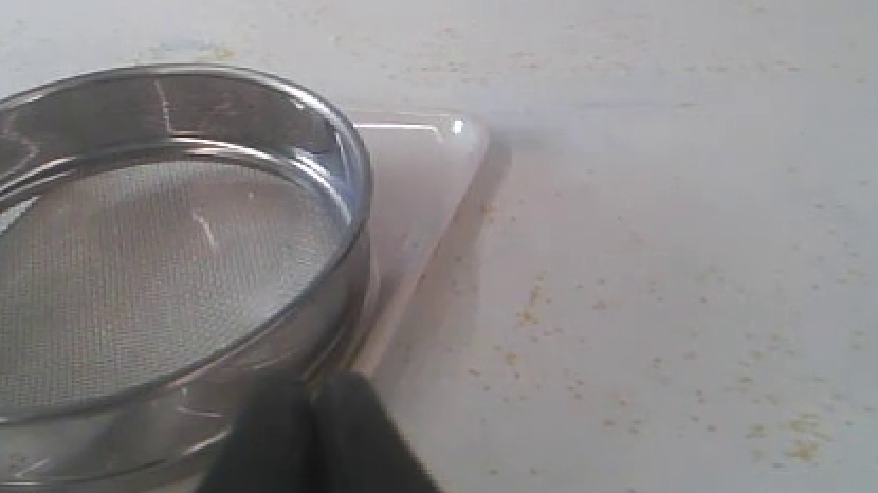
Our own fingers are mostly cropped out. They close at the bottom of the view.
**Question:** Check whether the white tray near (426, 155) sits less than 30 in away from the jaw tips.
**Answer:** yes

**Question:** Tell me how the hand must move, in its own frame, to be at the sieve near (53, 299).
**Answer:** 3.8 in left, 4.8 in down, 11.0 in forward

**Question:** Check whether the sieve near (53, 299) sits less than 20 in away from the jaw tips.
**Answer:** yes

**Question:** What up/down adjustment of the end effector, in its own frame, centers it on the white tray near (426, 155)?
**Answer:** 3.1 in down

